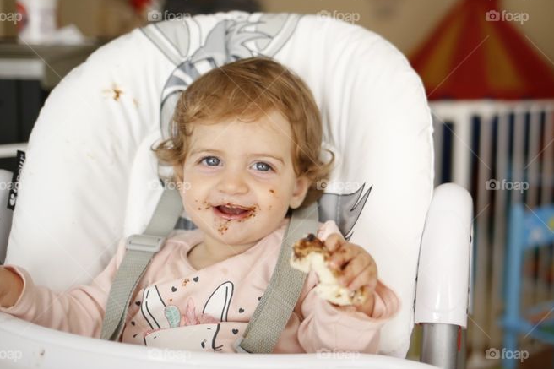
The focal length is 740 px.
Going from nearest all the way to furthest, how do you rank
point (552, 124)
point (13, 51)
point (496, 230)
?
point (13, 51) → point (496, 230) → point (552, 124)

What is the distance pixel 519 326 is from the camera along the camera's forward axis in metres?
2.01

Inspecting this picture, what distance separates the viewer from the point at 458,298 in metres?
0.85

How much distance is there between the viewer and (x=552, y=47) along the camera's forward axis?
4.46 meters

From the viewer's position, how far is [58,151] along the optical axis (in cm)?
106

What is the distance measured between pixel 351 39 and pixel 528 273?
246 cm

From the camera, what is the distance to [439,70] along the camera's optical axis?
13.1 ft

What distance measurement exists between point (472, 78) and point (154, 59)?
2.98 m

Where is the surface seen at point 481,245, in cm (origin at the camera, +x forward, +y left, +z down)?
(322, -90, 27)

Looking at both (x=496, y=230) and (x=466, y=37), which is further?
(x=466, y=37)

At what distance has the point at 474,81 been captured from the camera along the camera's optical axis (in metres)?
3.83

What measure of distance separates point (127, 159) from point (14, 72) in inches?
17.6

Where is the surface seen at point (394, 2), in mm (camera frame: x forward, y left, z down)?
(4159, -662, -1020)

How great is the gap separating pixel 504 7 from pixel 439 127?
193 centimetres

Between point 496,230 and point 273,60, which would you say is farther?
point 496,230

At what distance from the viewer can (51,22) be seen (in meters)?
1.85

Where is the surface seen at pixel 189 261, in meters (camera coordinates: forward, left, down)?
(1.07, 0.13, 0.11)

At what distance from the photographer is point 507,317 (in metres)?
2.05

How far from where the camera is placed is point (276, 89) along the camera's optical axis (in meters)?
1.01

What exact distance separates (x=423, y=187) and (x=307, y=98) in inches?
8.6

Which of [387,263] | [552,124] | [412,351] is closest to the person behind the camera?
[387,263]

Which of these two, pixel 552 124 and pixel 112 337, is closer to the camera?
pixel 112 337

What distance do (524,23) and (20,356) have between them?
414cm
